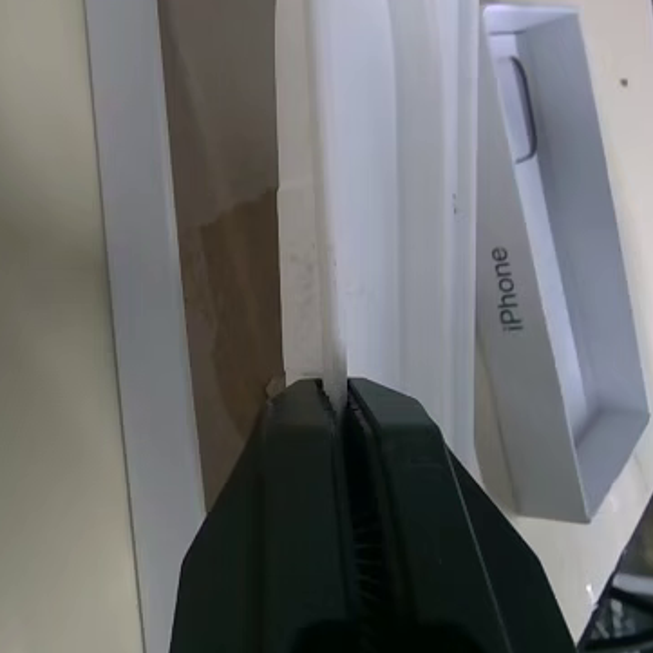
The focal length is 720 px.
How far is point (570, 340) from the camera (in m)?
0.321
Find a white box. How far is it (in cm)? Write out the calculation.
Pixel: (548, 397)
Edge pixels: (501, 6), (589, 520)
Apparent size = √((589 − 501)² + (520 − 6)²) = 521 px
Real size ≈ 19.2 cm
Depth = focal length × real size / apparent size = 720 × 19.2 / 521 = 26.5 cm
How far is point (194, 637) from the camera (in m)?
0.061
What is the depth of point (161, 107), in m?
0.128
